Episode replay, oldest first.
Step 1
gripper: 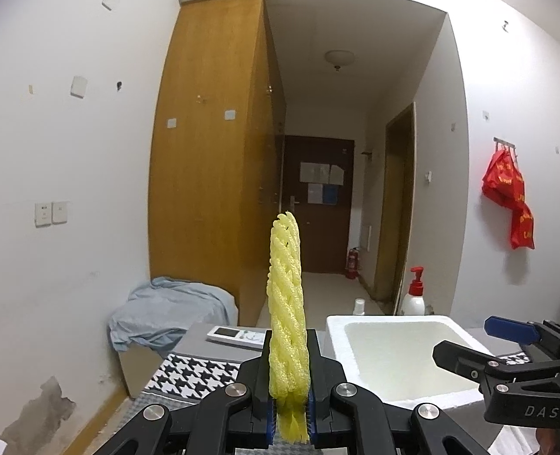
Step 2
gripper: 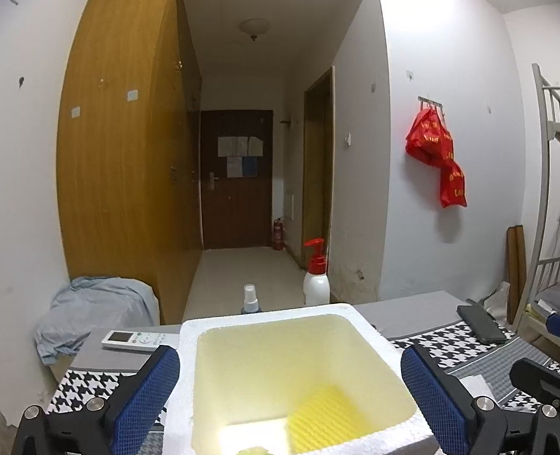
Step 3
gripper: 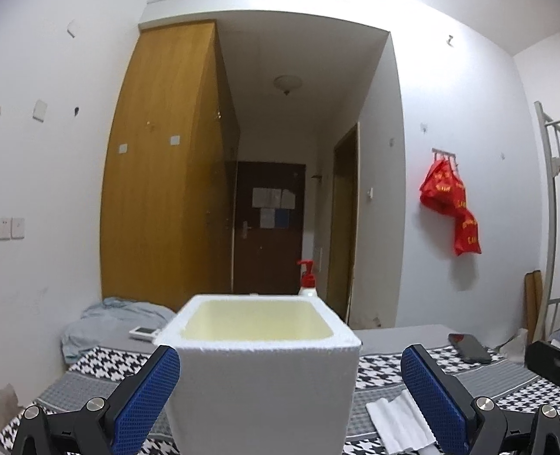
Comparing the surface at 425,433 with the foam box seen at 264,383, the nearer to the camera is the foam box seen at 264,383.
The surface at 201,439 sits 0.2 m from the camera.
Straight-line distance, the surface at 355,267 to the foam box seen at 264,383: 2.1 m.
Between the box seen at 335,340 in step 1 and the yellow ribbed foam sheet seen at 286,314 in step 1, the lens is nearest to the yellow ribbed foam sheet.
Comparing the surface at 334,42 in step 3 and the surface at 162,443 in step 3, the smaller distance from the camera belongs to the surface at 162,443 in step 3.
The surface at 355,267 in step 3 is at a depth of 2.2 m.
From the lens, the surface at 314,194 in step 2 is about 2.9 m away.
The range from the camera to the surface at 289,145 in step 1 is 3.9 m.
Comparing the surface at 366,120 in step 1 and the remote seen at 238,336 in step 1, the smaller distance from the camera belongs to the remote seen at 238,336 in step 1.
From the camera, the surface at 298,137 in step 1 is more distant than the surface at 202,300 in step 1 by 2.6 m.
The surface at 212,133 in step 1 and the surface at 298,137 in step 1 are 2.7 m apart.
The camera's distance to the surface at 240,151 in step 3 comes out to 4.1 m.
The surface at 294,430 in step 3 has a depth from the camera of 0.2 m.
